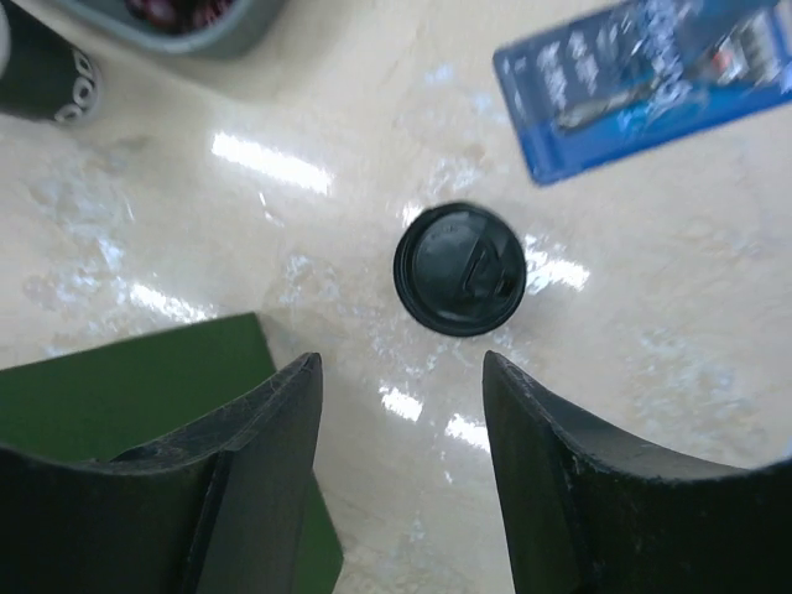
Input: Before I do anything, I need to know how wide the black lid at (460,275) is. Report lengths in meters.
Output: About 0.091 m.
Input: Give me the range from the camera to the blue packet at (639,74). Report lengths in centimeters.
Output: Around 32.9 cm.
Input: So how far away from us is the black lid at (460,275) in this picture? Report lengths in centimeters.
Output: Roughly 33.8 cm.
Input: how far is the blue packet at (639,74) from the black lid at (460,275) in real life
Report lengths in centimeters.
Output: Roughly 18.3 cm.
